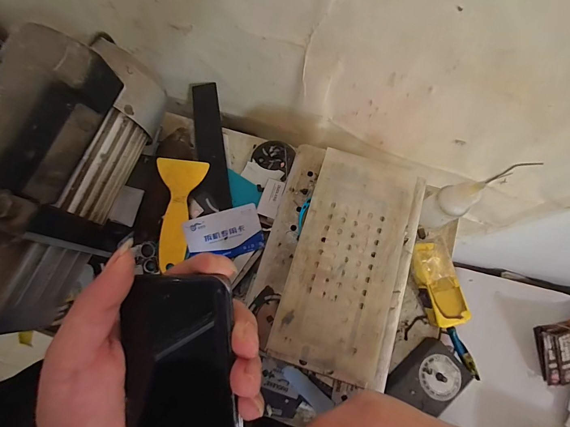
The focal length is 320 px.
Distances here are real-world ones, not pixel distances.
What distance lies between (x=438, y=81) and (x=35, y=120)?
1.200 ft

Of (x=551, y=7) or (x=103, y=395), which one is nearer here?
(x=103, y=395)

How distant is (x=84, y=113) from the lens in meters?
0.28

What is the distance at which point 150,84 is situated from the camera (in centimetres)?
31.9

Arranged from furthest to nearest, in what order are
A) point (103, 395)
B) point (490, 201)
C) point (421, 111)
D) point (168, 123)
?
point (490, 201) → point (168, 123) → point (421, 111) → point (103, 395)

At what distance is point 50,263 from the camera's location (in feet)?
0.91

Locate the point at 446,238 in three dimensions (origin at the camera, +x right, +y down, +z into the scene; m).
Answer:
(0.195, 0.030, 0.385)

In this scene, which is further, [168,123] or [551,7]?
[168,123]

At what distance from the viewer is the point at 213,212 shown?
37.1 centimetres

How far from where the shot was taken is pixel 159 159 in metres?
0.37

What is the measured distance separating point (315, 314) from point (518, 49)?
27.7cm

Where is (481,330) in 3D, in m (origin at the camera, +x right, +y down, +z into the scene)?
(0.504, 0.300, 0.818)

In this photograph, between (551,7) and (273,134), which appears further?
(273,134)

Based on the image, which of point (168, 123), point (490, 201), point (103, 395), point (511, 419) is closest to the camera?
point (103, 395)

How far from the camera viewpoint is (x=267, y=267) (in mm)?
302

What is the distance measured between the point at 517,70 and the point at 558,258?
27.77 inches

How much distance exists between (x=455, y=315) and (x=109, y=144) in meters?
0.39

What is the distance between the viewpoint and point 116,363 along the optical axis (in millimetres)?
171

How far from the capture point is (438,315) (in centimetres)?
33.8

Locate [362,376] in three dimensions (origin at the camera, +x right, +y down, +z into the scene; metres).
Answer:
(0.055, 0.116, 0.227)

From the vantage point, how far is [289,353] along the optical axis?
0.763ft

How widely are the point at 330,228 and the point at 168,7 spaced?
0.30 meters

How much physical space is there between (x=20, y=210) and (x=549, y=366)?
0.96 meters
